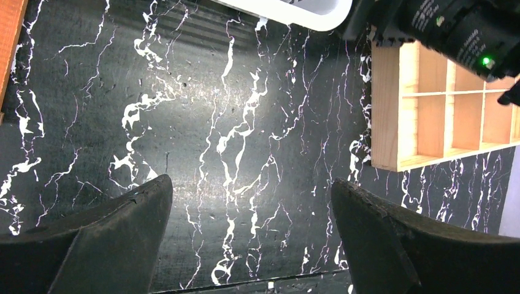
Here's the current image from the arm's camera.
Lateral offset direction of the wooden tray seen at (x=441, y=122) relative to the TCP: left or right?
[A] right
[B] left
=> [A] right
How far must the fingertips go to be at the white basket seen at (x=318, y=15)?
[A] 89 mm
[B] 63 mm
[C] 177 mm
[D] 126 mm
=> [C] 177 mm
what is distance of the wooden tray seen at (x=441, y=122) to the camera
[A] 290 mm
[B] 436 mm
=> [B] 436 mm
